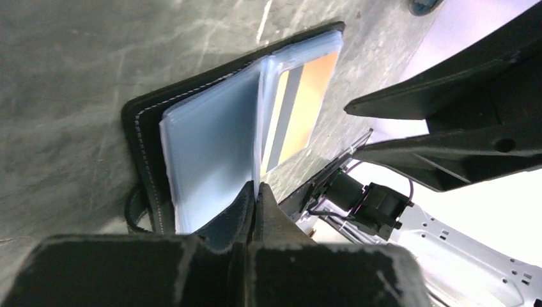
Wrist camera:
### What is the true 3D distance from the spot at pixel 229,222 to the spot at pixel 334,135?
327 mm

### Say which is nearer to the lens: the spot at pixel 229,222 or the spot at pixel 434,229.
the spot at pixel 229,222

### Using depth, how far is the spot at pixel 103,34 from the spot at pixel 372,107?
167 mm

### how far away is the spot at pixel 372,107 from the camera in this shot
194 mm

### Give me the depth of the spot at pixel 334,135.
395 mm

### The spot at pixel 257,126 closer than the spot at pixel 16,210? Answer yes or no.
no

